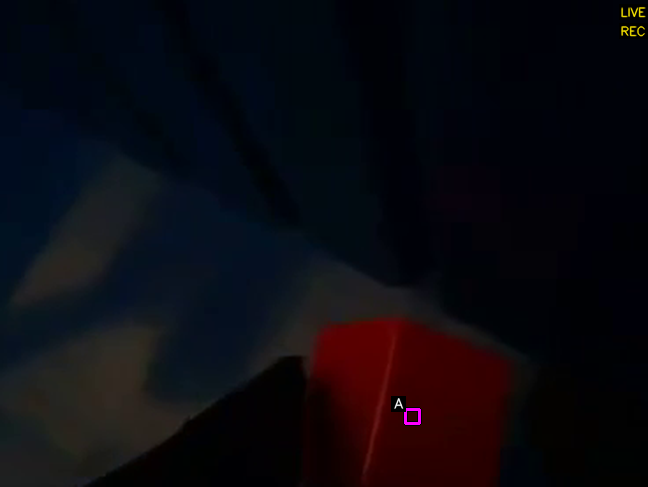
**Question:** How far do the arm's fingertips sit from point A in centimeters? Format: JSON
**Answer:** {"answer_cm": 1.6}

